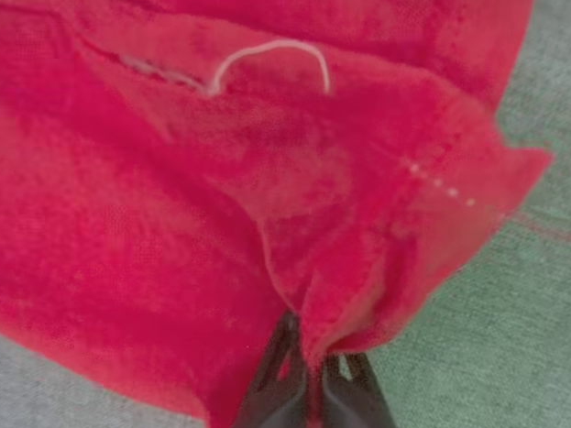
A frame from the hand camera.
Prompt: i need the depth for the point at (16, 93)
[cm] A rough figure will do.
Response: 11 centimetres from the camera.

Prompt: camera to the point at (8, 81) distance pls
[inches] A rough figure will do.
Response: 4 inches, roughly.

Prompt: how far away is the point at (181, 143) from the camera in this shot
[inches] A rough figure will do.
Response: I'd say 4 inches.

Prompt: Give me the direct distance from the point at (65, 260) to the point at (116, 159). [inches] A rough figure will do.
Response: Estimated: 1 inch.

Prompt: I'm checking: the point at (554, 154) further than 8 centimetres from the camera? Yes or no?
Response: Yes.

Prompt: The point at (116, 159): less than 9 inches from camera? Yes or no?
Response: Yes.

